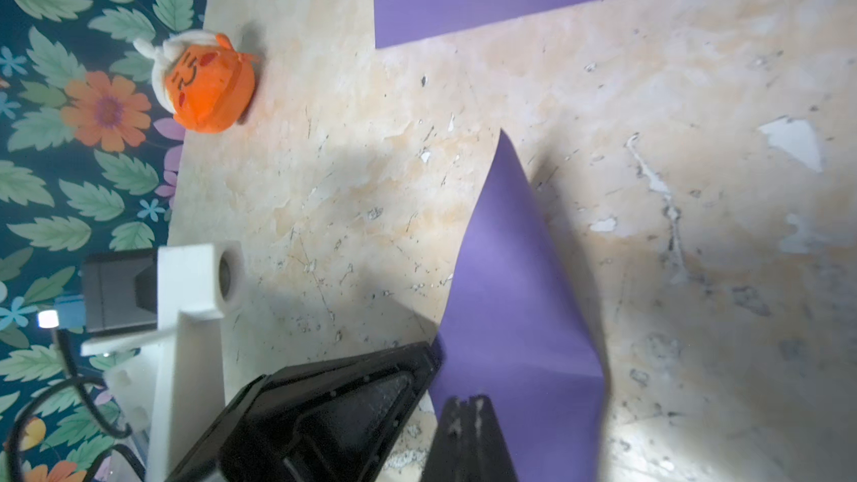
Q1. Suppose a robot drags the orange plush toy a little to the left. Relative to the image, is that toward the centre or away from the centre?
A1. away from the centre

Q2. For someone standing in front of the camera and facing it, is the orange plush toy to their left or right?
A2. right

